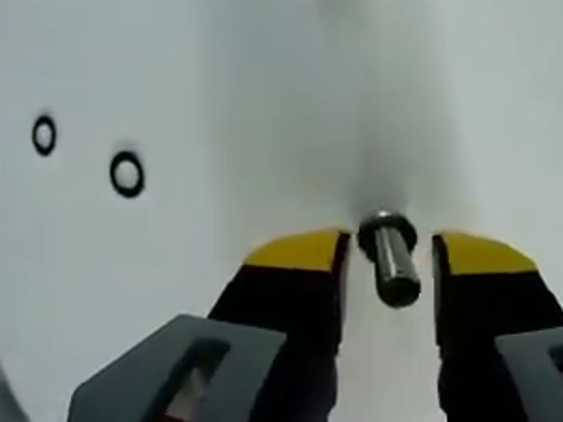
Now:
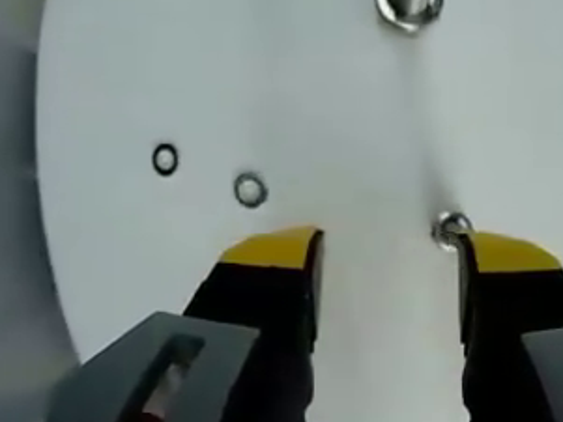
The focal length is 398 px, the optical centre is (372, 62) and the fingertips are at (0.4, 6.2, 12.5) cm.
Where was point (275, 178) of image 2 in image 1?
[159, 159]
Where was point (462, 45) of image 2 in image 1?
out of view
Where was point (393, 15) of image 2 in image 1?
out of view
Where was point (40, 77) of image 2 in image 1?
out of view
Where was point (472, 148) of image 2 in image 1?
[429, 116]
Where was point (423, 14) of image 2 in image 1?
out of view
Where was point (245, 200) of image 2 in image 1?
[123, 188]
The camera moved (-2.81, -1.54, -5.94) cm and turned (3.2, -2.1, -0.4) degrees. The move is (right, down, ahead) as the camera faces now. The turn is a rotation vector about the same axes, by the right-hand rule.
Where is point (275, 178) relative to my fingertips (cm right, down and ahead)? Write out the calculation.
Same point in image 1: (159, 159)
Lens distortion: too large to triangulate
Depth by eye ≈ 19.4 cm
Right of the camera ≈ -4.9 cm
Down from the camera ≈ 6.0 cm
From the fingertips = (right, down, depth) − fingertips = (-4.9, 6.0, 19.4) − (0.4, 6.2, 12.5) = (-5.3, -0.2, 6.9) cm
Between the fingers? no
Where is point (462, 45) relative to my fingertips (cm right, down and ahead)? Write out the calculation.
Same point in image 1: out of view, so can't triangulate
Depth by eye ≈ 21.4 cm
Right of the camera ≈ 5.0 cm
Down from the camera ≈ -0.9 cm
From the fingertips = (right, down, depth) − fingertips = (5.0, -0.9, 21.4) − (0.4, 6.2, 12.5) = (4.6, -7.1, 8.9) cm
Between the fingers? no
